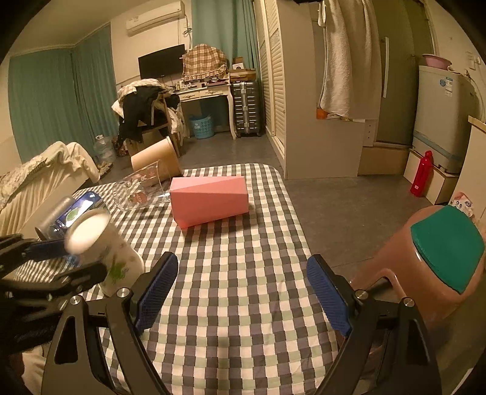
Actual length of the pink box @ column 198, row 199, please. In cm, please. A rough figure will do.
10
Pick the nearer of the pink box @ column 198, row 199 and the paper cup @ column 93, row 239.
paper cup
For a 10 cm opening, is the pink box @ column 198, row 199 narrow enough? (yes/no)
yes
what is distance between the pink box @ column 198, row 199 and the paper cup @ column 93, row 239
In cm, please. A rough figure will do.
13
